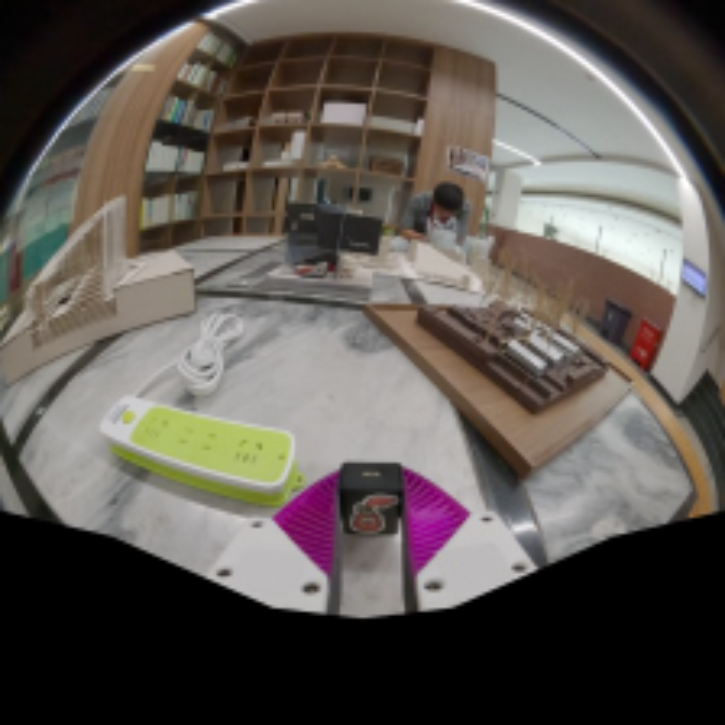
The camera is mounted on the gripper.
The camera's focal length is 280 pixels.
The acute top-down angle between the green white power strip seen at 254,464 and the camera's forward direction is 85°.
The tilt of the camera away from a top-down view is 60°.
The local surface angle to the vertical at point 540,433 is 90°.
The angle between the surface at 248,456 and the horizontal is 1°.
